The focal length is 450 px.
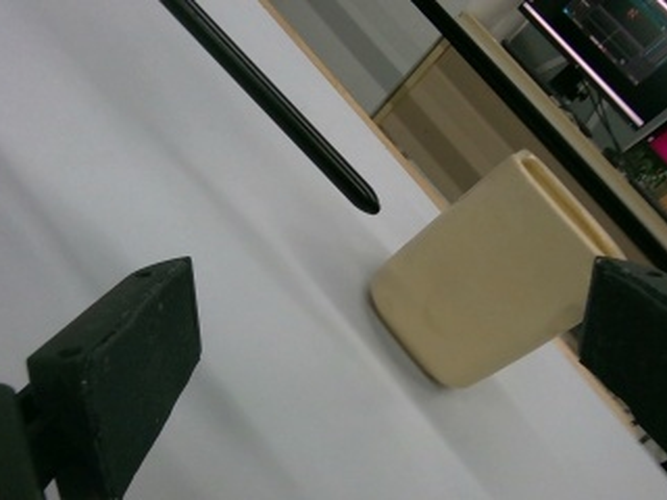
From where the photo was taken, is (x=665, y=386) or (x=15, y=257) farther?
(x=15, y=257)

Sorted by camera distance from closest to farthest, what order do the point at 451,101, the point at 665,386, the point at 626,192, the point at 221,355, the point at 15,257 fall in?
the point at 665,386 < the point at 15,257 < the point at 221,355 < the point at 626,192 < the point at 451,101

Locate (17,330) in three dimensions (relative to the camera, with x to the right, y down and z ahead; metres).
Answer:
(-0.089, 0.023, 0.131)

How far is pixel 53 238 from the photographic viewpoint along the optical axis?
15.7cm

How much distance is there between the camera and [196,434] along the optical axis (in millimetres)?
145

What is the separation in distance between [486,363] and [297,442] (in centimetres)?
10.9

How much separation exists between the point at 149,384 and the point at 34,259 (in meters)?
0.10

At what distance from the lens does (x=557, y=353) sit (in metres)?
0.40

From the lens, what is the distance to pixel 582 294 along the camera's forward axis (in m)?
0.19

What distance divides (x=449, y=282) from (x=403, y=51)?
52.88 inches

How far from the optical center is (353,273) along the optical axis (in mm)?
264

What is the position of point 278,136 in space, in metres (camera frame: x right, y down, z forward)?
(-0.037, -0.078, 0.312)

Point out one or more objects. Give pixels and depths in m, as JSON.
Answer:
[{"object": "cup", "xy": [478, 290], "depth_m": 0.213}]

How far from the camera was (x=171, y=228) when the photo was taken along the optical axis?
0.639 ft

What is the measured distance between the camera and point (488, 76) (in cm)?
103.8

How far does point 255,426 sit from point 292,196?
0.487 feet

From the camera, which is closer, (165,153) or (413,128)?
(165,153)

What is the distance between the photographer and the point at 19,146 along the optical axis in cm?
17.2
